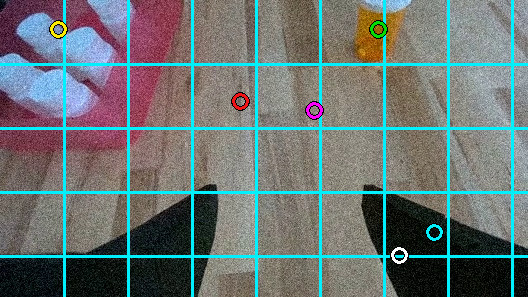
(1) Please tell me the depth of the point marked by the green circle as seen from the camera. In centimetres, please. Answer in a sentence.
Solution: I'd estimate 24.4 cm.
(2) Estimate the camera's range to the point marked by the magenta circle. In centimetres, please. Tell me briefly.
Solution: About 26.2 cm.
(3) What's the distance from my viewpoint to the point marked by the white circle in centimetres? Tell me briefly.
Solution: Roughly 8.1 cm from the viewpoint.
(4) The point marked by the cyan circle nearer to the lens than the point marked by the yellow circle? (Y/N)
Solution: Y.
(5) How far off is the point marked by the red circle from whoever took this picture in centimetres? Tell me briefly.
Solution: Approximately 28.2 cm.
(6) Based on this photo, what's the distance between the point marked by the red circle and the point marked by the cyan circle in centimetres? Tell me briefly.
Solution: Around 23.7 cm.
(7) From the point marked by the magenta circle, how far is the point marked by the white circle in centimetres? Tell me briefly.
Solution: roughly 19.5 cm
